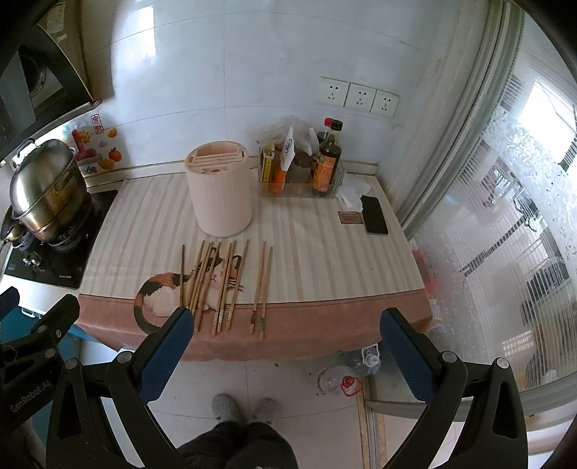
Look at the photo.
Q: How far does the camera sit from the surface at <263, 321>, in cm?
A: 46.0 cm
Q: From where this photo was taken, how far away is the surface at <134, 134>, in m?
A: 0.539 m
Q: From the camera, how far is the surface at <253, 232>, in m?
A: 0.589 m
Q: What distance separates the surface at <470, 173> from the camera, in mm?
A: 453 mm
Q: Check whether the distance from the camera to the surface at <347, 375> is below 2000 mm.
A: yes
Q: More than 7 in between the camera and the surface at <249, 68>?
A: yes
